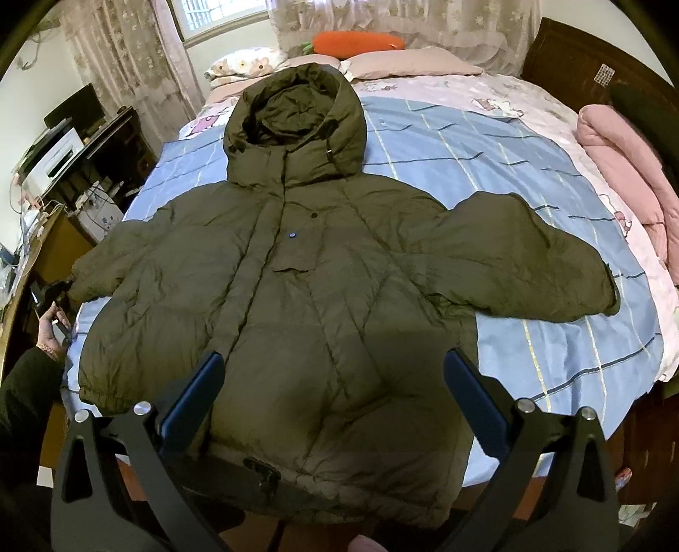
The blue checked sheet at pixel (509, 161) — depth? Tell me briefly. Close to 47.3 cm.
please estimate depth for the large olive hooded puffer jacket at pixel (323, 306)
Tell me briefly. Looks like 32.7 cm.
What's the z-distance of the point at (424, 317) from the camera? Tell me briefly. Roughly 29.0 cm from the viewpoint.
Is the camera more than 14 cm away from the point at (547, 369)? yes
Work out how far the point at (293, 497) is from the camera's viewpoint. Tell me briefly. The camera is 19.5 cm from the point at (293, 497).
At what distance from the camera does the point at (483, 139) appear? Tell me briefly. Close to 53.0 cm.
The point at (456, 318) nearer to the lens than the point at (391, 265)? yes
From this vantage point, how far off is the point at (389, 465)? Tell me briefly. I'd estimate 18.5 cm.
